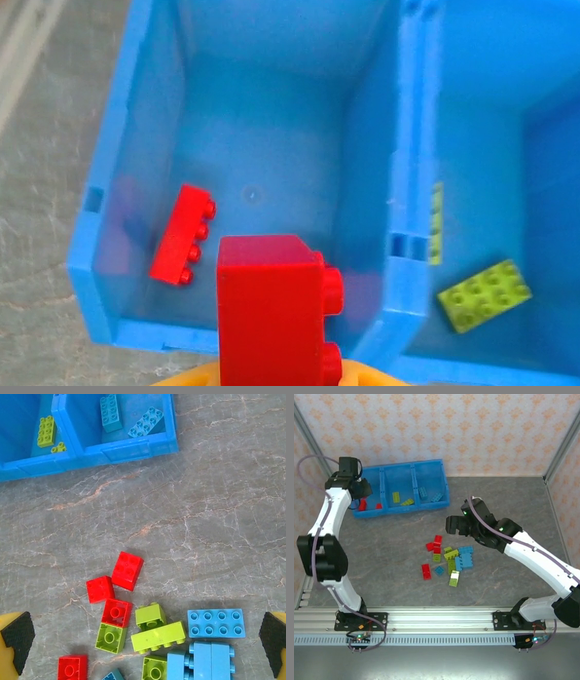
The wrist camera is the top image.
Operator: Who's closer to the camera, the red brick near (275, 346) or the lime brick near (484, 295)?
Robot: The red brick.
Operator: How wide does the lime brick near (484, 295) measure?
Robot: About 0.033 meters.
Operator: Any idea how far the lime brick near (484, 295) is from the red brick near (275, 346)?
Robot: About 0.266 meters.
